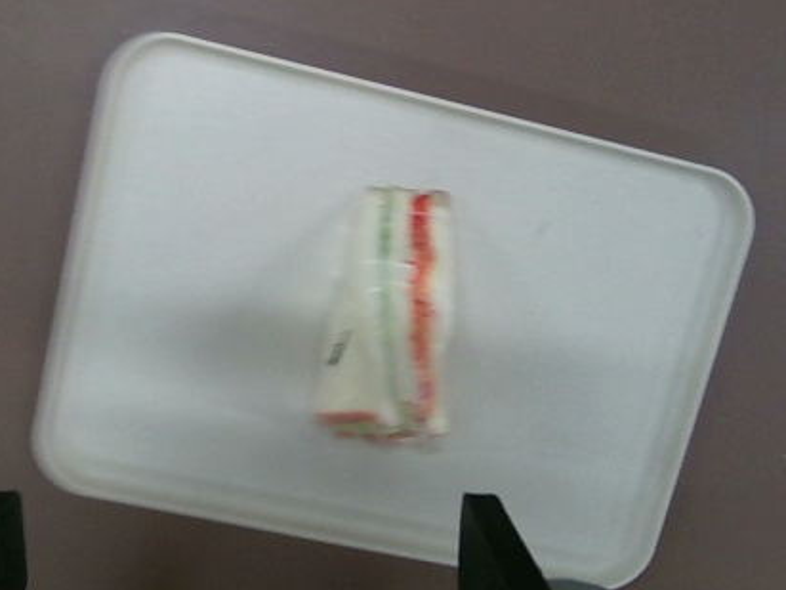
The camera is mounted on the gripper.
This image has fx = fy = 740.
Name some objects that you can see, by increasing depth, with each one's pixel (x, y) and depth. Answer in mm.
- clear plastic object: [380, 379]; 406 mm
- white plastic tray: [598, 279]; 433 mm

